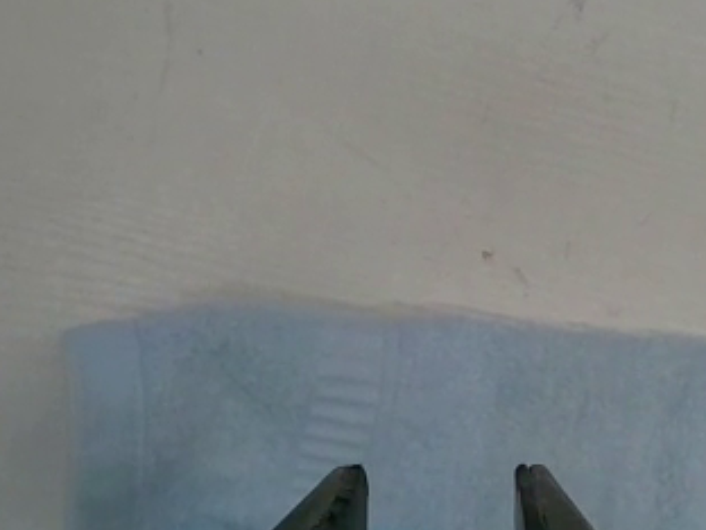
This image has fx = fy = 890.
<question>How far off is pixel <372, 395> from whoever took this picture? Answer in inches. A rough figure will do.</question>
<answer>10 inches</answer>
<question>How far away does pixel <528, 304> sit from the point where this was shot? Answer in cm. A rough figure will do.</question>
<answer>26 centimetres</answer>
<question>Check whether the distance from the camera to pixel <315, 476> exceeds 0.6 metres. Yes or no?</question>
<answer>No</answer>
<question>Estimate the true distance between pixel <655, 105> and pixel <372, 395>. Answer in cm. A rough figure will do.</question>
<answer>13 centimetres</answer>
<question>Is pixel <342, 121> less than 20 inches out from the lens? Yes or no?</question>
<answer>Yes</answer>
